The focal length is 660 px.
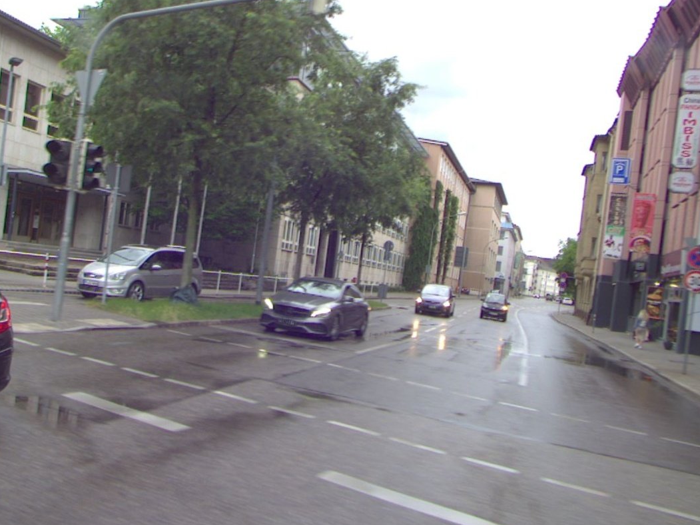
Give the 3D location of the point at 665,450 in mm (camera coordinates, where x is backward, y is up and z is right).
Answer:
(-8721, -2254, 3861)

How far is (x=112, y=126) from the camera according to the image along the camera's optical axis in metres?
14.3

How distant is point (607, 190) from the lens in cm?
5062

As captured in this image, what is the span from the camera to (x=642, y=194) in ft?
142

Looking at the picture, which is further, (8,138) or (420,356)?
(8,138)

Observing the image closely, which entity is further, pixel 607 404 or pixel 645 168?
pixel 645 168

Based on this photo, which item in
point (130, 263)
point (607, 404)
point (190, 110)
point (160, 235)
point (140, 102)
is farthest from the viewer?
point (160, 235)

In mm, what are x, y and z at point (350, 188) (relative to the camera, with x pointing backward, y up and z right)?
(-21787, 2342, -75)

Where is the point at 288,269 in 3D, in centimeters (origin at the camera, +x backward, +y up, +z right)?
(-4286, -44, -416)

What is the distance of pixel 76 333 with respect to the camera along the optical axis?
10327 millimetres

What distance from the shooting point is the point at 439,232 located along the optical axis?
81082mm

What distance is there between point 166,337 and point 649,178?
117 ft

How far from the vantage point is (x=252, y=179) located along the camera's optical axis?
16409mm

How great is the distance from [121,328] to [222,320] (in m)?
4.20

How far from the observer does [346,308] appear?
52.7 feet

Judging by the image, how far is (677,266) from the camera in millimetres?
31498

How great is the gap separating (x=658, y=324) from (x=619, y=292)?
7.99 metres

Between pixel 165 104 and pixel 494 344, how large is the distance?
14049mm

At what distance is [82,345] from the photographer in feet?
30.7

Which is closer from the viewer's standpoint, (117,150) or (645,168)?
(117,150)

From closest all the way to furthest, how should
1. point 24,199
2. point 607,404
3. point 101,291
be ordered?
point 607,404
point 101,291
point 24,199

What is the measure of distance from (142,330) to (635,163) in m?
38.7

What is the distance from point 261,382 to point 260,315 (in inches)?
388
